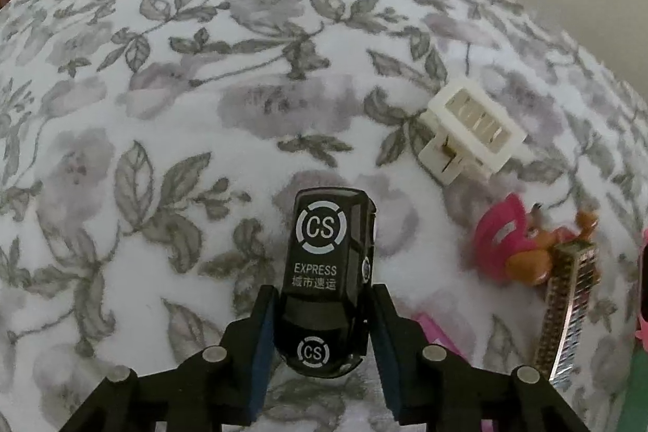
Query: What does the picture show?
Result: A black toy car sits between a gripper's dark fingers on a floral cloth, with a white plastic piece, a pink and orange item and a metallic strip nearby.
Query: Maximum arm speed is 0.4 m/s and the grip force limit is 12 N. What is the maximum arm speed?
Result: 0.4 m/s
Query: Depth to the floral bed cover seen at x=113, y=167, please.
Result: 14.9cm.
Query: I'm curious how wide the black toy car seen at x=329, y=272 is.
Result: 3.1cm.
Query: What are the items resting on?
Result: A white and grey floral fabric
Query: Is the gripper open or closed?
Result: The gripper is partly open, with its fingers on either side of the toy.
